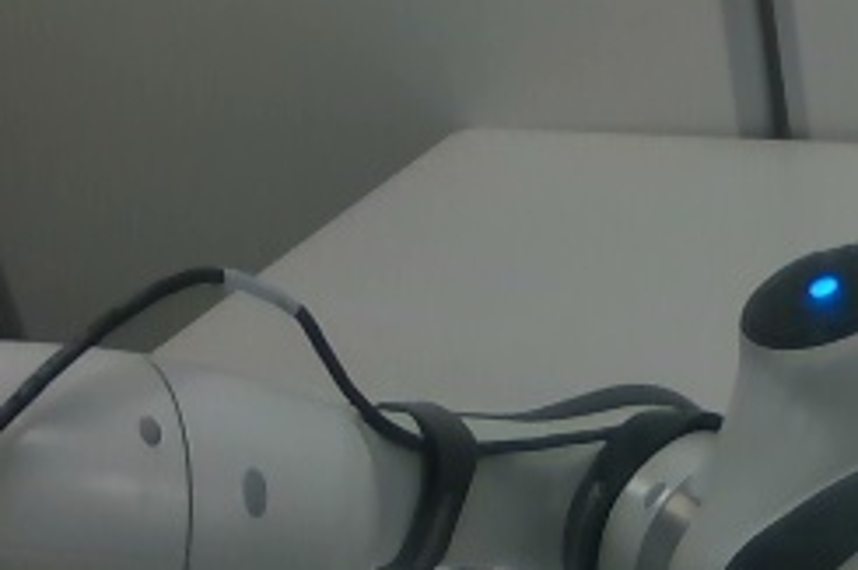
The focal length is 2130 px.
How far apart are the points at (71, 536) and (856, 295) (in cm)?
30.7
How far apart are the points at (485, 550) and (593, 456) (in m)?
0.057
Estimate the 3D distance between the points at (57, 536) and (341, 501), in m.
0.090
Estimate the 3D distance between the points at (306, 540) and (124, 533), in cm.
5.6
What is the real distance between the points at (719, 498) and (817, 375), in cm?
5.8
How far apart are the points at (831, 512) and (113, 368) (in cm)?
26.6
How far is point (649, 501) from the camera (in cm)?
81.1
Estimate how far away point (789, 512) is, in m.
0.778
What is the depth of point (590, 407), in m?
0.869
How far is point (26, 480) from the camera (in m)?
0.599
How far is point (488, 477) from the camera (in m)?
0.825
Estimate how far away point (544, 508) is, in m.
0.847
